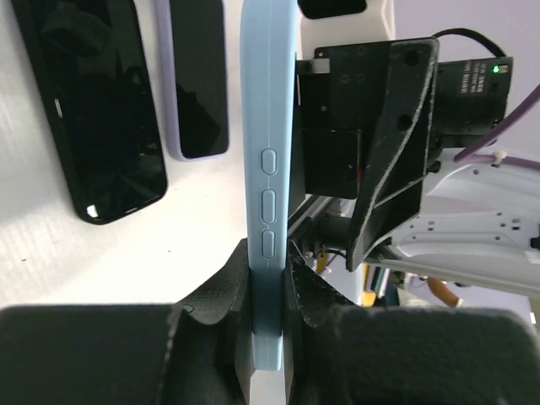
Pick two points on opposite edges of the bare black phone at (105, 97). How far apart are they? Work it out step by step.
Actual size ≈ 7.4 cm
Edges: (47, 115), (149, 84)
Size in pixels = √((149 - 47)² + (115 - 84)²) = 107 px
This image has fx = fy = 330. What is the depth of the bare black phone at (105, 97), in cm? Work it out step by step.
Distance = focal length × actual size / size in pixels = 330 × 7.4 / 107 = 22.8 cm
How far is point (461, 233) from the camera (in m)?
0.449
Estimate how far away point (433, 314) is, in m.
0.033
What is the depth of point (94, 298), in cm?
23.8
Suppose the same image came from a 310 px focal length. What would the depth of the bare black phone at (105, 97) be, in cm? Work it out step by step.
Distance = focal length × actual size / size in pixels = 310 × 7.4 / 107 = 21.4 cm
